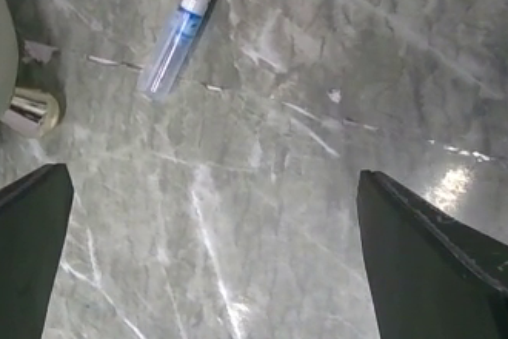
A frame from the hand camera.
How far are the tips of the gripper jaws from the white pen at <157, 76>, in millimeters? About 125 mm from the white pen at <157, 76>.
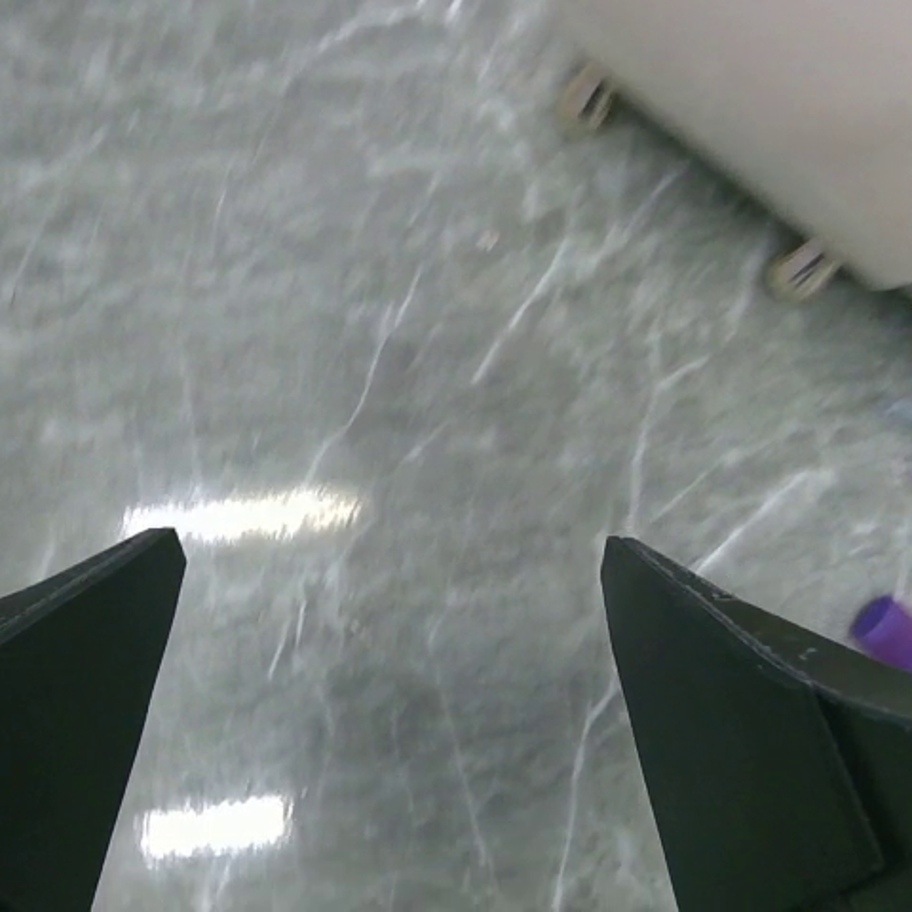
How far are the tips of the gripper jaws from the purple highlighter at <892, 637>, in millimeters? About 267 mm from the purple highlighter at <892, 637>.
